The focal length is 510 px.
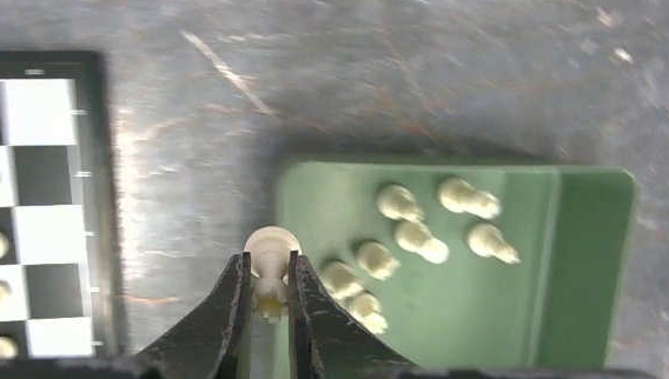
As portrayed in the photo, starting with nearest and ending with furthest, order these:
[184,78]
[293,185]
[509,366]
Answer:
1. [184,78]
2. [293,185]
3. [509,366]

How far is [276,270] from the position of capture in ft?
0.46

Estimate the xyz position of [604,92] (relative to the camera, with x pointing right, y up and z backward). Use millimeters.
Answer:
(161, 58, -327)

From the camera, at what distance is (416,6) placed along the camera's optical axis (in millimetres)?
291

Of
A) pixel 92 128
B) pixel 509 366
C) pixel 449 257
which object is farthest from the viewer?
pixel 509 366

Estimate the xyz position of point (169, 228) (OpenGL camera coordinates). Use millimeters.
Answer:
(-95, -23, -282)

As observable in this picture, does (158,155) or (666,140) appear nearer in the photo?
(158,155)

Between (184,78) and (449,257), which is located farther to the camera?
(449,257)

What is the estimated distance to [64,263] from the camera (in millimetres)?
256

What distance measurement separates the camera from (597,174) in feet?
0.97

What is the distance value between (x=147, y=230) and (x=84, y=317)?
0.192 ft

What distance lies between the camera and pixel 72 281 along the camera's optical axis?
259 mm

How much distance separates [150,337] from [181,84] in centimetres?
15.0

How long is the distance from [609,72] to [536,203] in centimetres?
8.8

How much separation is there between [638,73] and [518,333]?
177 millimetres

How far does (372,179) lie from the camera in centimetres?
30.2

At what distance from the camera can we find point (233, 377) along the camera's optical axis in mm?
73

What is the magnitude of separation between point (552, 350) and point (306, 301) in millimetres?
282

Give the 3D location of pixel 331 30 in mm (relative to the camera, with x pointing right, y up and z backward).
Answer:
(-3, 88, -283)

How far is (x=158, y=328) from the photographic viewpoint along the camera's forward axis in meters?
0.29

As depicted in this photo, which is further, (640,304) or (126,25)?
(640,304)

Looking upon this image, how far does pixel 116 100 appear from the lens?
26.4 centimetres

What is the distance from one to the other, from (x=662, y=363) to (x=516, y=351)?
11.3 centimetres
